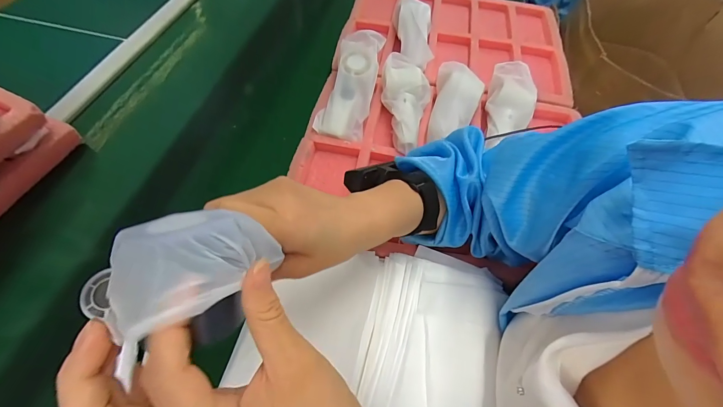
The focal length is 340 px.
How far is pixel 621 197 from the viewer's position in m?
0.198

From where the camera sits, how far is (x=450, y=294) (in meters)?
0.374

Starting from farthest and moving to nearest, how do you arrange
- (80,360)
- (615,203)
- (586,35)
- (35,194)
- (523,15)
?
1. (586,35)
2. (523,15)
3. (35,194)
4. (615,203)
5. (80,360)

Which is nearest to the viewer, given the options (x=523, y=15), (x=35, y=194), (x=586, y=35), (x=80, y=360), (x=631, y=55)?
(x=80, y=360)

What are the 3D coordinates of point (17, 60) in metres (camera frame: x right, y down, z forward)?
(-0.683, -0.283, 0.665)

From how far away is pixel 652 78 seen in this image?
44.71 inches

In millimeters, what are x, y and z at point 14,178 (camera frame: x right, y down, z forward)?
(-459, -34, 445)

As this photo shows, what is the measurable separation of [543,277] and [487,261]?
0.149 metres

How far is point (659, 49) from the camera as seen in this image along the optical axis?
1.086 m

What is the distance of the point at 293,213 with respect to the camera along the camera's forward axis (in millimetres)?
229

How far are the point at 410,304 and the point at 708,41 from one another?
135.2 cm

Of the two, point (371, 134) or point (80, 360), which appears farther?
point (371, 134)

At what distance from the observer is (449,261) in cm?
39.7

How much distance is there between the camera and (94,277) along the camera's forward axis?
0.350 metres

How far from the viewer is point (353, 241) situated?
0.897ft

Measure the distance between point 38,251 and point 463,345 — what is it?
0.602 metres

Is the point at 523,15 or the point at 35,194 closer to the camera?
the point at 35,194

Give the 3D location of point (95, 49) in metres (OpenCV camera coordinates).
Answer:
(-0.522, -0.302, 0.658)

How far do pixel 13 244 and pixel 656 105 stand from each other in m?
0.740

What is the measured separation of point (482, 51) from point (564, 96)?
0.177m

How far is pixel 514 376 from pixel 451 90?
387 millimetres

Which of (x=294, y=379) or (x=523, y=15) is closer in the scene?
(x=294, y=379)

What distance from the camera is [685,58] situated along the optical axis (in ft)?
3.528
